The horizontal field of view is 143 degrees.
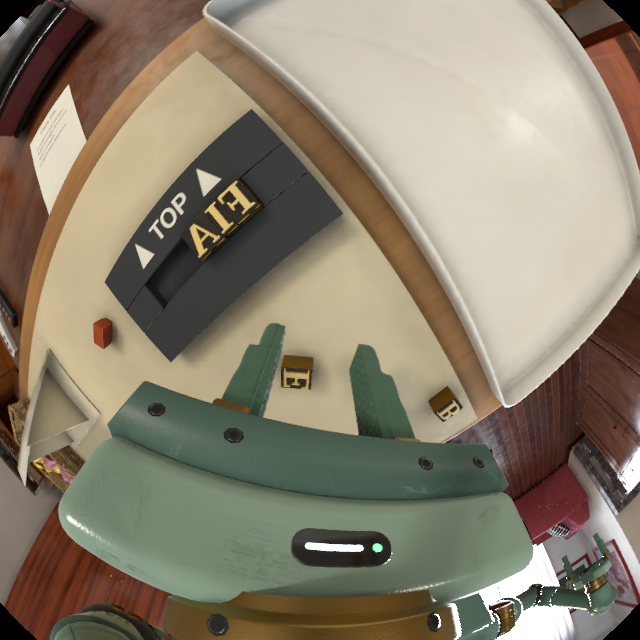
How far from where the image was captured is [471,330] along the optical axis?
0.21 m

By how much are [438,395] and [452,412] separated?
0.03 meters

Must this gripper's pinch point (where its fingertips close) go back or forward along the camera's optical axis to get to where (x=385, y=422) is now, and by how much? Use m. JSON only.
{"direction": "back", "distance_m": 0.061}

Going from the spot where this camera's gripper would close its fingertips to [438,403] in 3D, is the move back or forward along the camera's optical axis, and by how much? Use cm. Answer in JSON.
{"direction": "forward", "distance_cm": 9.2}

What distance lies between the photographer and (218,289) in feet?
0.64

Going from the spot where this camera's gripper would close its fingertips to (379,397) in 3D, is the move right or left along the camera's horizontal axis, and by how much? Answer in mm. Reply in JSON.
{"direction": "right", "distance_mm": 26}

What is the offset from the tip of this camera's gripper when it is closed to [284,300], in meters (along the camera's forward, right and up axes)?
(0.067, -0.030, 0.034)

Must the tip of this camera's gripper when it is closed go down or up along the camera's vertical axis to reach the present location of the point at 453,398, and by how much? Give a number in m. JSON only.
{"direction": "down", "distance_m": 0.064}

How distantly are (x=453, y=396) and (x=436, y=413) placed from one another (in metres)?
0.03

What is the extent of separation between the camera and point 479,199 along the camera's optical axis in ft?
0.60

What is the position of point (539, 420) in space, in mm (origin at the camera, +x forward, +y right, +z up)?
(1425, 1768, -809)

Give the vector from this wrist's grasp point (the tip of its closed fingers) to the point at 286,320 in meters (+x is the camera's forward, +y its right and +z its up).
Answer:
(0.074, -0.029, 0.017)

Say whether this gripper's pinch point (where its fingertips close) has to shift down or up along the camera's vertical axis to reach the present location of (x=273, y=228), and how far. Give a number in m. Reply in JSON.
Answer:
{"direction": "up", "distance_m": 0.084}

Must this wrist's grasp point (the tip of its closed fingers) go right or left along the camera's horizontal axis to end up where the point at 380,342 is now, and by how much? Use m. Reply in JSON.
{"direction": "right", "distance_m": 0.057}

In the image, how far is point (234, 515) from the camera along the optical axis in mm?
35

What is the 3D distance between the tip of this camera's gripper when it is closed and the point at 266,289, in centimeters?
8.9

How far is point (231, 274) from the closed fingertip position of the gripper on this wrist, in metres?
0.10

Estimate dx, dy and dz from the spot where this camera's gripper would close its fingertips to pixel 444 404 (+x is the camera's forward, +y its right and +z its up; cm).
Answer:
(8.5, 13.0, -7.1)

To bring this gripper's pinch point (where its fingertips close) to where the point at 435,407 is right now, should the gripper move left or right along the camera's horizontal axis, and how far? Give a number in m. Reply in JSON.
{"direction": "right", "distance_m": 0.123}

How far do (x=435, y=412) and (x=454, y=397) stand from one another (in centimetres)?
2.6
